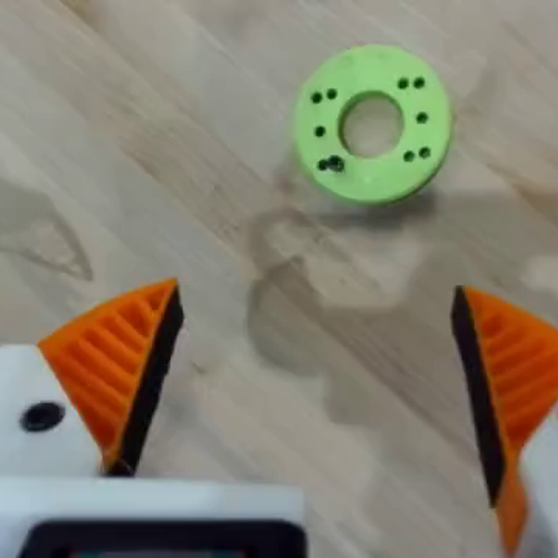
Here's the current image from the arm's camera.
width of the green disc in scene = 0.087m
